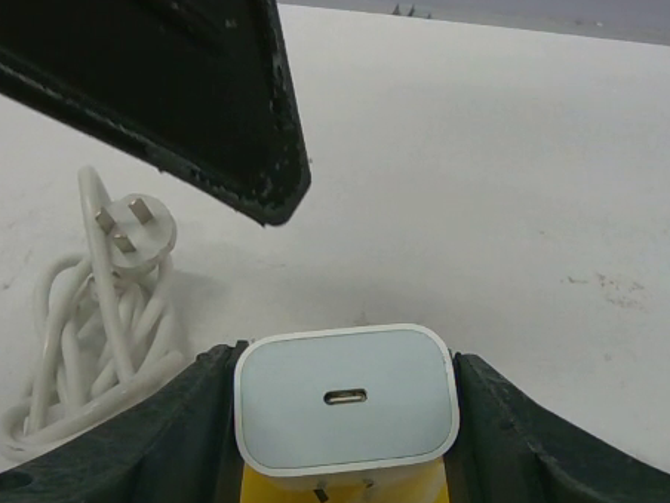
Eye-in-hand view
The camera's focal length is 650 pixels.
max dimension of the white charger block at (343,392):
4.2 centimeters.
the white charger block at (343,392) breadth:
2.8 centimeters.
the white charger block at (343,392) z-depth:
12.3 centimeters.
